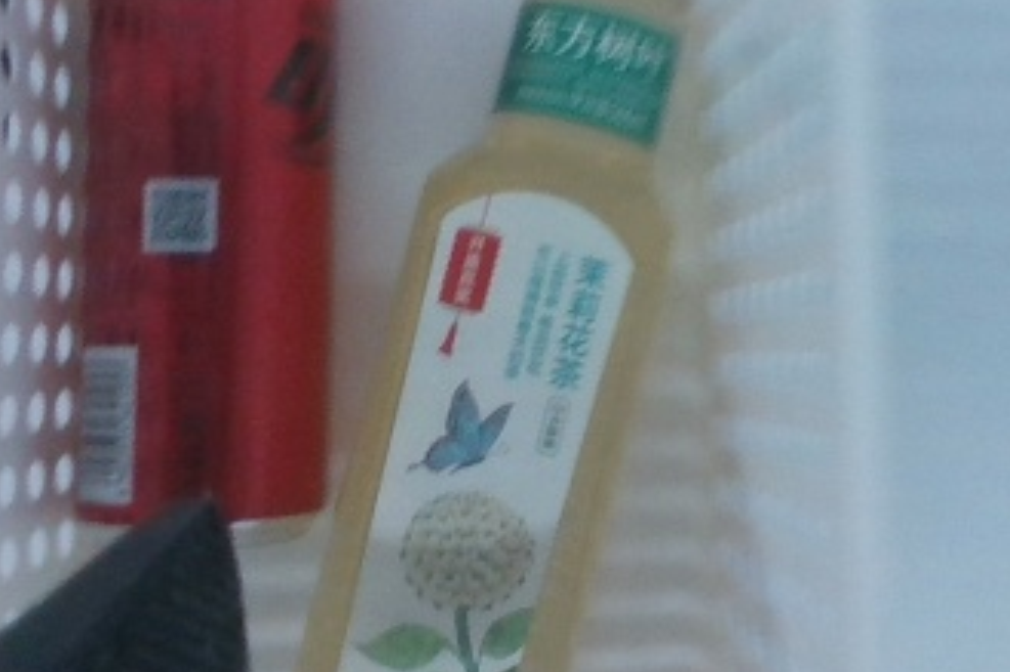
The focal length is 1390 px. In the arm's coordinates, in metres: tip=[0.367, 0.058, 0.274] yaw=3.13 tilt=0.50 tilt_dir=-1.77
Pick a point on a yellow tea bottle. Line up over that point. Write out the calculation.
Yellow tea bottle: at (517, 378)
Going straight down, the gripper lands at: (577, 493)
Gap right in the image ≈ -0.012 m
Gap up in the image ≈ 0.024 m
Image right, in the arm's axes = (cos(yaw), sin(yaw)) = (cos(3.13), sin(3.13)) = (-1.000, 0.012)
Image up, in the arm's axes = (-sin(yaw), cos(yaw)) = (-0.012, -1.000)
Move = gap right × image right + gap up × image up = -0.012 × (-1.000, 0.012) + 0.024 × (-0.012, -1.000) = (0.012, -0.024) m
Target = tip + move = (0.367, 0.058) + (0.012, -0.024) = (0.379, 0.034) m
Length of the move = √(0.012² + (-0.024)²) = 0.027 m
Already lined up (within 0.02 m)? 0.027 ≥ 0.02, so no
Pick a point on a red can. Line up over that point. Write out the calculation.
Red can: at (210, 191)
Going straight down, the gripper lands at: (577, 493)
Gap right in the image ≈ -0.078 m
Gap up in the image ≈ 0.068 m
Image right, in the arm's axes = (cos(yaw), sin(yaw)) = (cos(3.13), sin(3.13)) = (-1.000, 0.012)
Image up, in the arm's axes = (-sin(yaw), cos(yaw)) = (-0.012, -1.000)
Move = gap right × image right + gap up × image up = -0.078 × (-1.000, 0.012) + 0.068 × (-0.012, -1.000) = (0.077, -0.069) m
Target = tip + move = (0.367, 0.058) + (0.077, -0.069) = (0.444, -0.011) m
Length of the move = √(0.077² + (-0.069)²) = 0.103 m
Already lined up (within 0.02 m)? 0.103 ≥ 0.02, so no
